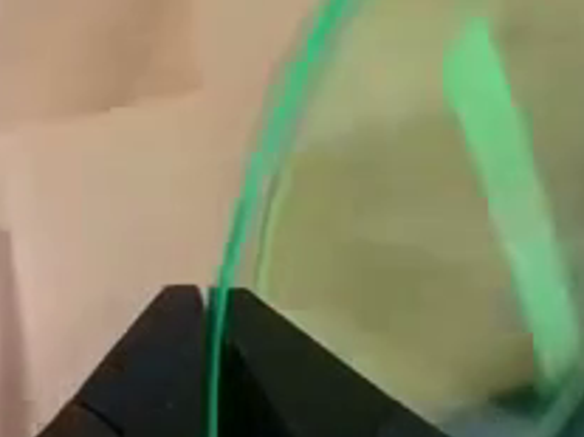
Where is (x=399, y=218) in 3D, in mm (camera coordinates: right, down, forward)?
(27, 0, 249)

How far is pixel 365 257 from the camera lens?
0.25 metres

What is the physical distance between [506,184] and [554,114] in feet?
0.08

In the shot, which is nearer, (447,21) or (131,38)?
(131,38)

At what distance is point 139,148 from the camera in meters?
0.20

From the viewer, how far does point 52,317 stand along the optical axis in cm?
20.2

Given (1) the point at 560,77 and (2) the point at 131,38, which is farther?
(1) the point at 560,77

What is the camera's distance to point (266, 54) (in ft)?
0.69

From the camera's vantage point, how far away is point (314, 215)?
0.765ft

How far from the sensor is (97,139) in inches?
7.66

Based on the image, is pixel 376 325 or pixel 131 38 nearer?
pixel 131 38

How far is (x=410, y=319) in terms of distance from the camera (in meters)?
0.26

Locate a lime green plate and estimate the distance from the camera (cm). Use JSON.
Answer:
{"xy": [495, 164], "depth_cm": 26.1}

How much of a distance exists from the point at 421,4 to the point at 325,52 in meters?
0.03

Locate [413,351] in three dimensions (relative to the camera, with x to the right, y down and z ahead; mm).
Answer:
(32, 37, 267)

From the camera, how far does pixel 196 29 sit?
7.83 inches

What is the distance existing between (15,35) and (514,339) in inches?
7.03

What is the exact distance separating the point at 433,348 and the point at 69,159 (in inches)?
4.98
